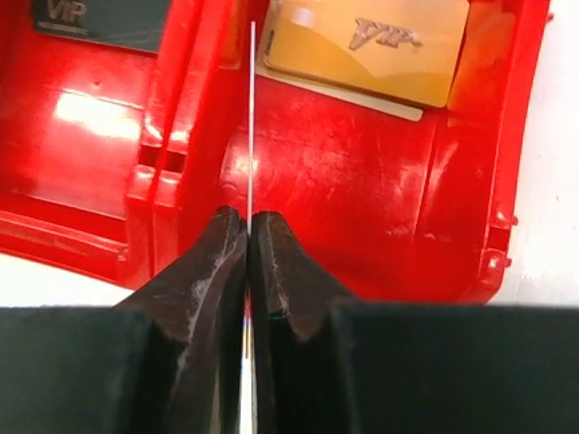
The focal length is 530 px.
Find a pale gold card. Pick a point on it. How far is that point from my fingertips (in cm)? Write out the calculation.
Where the fingertips would meet: pixel (248, 223), depth: about 14.9 cm
Pale gold card: pixel (369, 34), depth: about 24.3 cm
Ahead = object depth - fingertip depth = 24.3 - 14.9 = 9.4 cm
Right of the fingertips: about 5.5 cm
Down from the fingertips: about -7.6 cm
Distance = sqrt(ahead^2 + right^2 + down^2) = sqrt(9.4^2 + 5.5^2 + (-7.6)^2) = 13.3 cm
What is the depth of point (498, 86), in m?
0.189
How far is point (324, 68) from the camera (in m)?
0.244
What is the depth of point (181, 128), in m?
0.182
